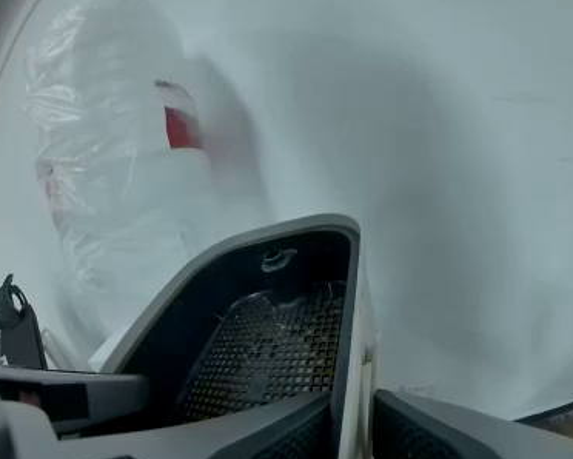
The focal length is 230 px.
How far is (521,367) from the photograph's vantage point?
0.331 meters

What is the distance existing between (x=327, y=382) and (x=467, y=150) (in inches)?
16.03

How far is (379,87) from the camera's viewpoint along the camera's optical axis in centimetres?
34.4

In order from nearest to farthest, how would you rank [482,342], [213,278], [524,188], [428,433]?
[428,433]
[213,278]
[524,188]
[482,342]

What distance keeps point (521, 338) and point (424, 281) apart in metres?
0.319

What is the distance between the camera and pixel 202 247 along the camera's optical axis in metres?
0.372

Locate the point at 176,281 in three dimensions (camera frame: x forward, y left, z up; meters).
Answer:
(0.206, 0.099, -0.042)

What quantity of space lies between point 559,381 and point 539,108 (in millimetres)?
773

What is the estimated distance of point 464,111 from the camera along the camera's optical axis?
30.1 centimetres

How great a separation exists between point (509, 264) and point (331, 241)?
1.379 ft

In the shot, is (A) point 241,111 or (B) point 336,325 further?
(A) point 241,111

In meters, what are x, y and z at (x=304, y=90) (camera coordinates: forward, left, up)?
(0.389, -0.019, 0.239)

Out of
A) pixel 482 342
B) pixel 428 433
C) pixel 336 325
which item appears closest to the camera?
pixel 428 433

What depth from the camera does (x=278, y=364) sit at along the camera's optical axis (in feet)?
0.500

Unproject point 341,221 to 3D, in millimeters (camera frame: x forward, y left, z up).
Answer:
(166, -39, 7)

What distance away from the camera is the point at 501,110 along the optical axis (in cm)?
27.2

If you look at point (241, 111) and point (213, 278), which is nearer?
point (213, 278)

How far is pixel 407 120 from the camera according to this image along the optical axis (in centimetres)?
34.2

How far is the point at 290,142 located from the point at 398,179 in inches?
7.81

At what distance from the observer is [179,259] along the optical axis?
1.149 ft

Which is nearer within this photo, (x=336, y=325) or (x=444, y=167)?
(x=336, y=325)

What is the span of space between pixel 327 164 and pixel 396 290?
0.279 meters

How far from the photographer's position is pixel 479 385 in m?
0.390
